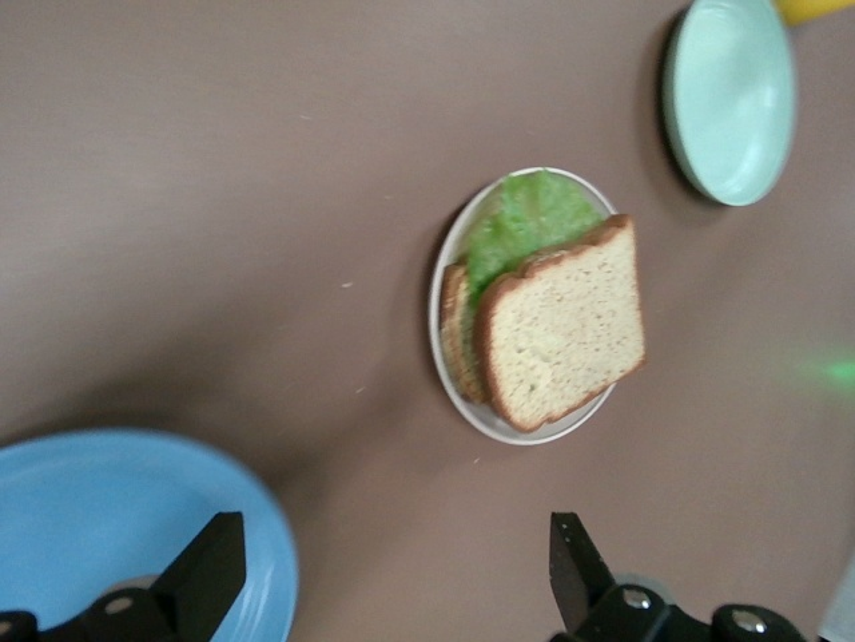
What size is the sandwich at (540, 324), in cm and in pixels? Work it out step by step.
Actual size ≈ 17.0 cm
Edge pixels: (527, 174), (549, 422)
Apparent size = √((549 - 527)² + (422 - 174)²) = 249 px
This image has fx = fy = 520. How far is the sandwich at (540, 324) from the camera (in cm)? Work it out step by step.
Depth = focal length × actual size / apparent size = 520 × 17.0 / 249 = 35.5 cm
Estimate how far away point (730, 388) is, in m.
0.564
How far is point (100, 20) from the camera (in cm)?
24.7
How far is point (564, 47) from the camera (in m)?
0.397
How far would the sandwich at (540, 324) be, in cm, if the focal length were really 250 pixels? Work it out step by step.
Depth = focal length × actual size / apparent size = 250 × 17.0 / 249 = 17.1 cm
